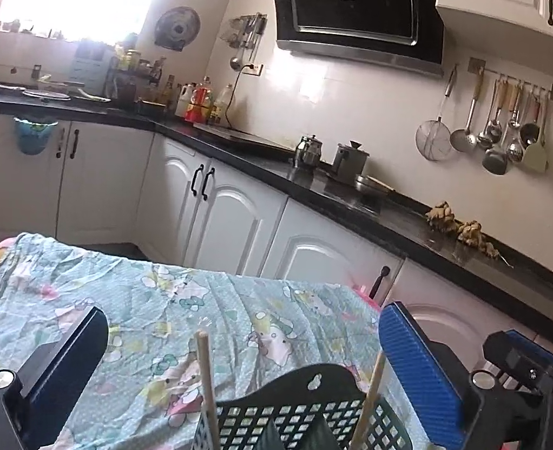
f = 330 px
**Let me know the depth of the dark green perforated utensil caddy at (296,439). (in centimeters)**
26.3 cm.

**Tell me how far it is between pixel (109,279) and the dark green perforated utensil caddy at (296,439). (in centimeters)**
39.2 cm.

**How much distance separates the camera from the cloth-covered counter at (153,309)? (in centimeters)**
47.2 cm.

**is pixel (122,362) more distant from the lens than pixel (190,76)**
No.

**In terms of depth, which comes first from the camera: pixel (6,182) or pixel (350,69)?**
Pixel (6,182).

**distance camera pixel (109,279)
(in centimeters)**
49.5 cm.

